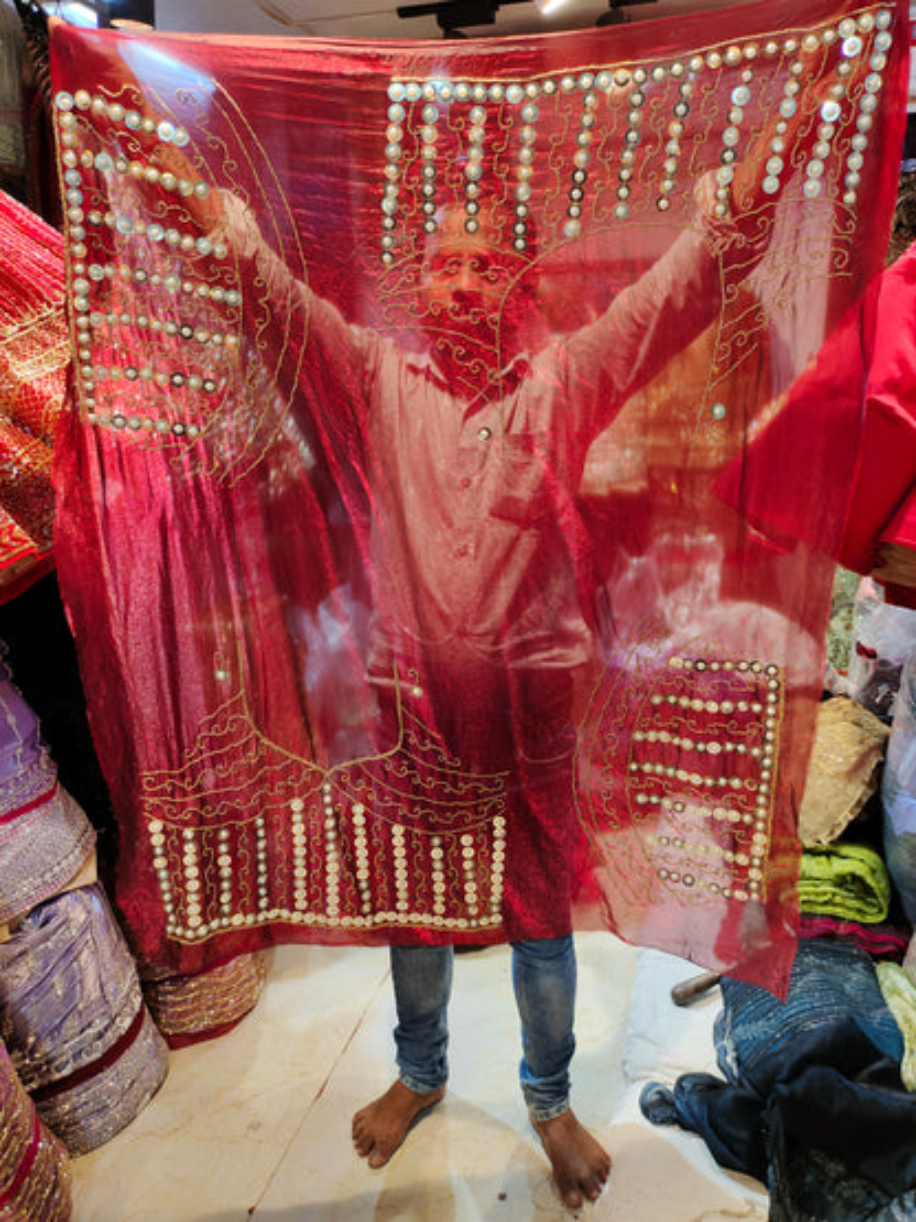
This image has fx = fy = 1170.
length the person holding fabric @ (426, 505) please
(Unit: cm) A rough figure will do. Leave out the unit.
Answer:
190
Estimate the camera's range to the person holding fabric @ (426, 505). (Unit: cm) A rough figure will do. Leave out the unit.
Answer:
201
